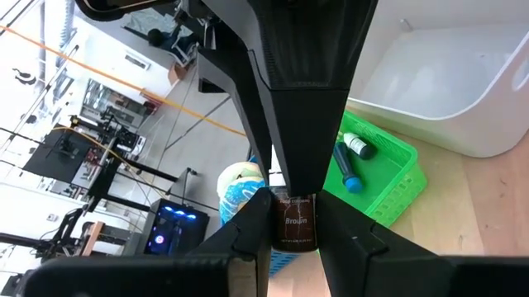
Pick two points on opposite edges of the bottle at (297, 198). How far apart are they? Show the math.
True size ≈ 1.5 cm
Endpoints: (274, 199), (314, 198)
Size in the image = √((314 − 274)² + (199 − 198)²) = 40 px
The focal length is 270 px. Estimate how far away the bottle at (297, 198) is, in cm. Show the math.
Distance = focal length × true size / size in the image = 270 × 1.5 / 40 = 10.1 cm
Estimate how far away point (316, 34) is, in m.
0.085
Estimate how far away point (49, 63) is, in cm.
423.3
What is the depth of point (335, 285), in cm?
8.1
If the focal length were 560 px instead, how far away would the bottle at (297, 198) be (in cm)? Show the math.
Distance = focal length × true size / size in the image = 560 × 1.5 / 40 = 21.0 cm
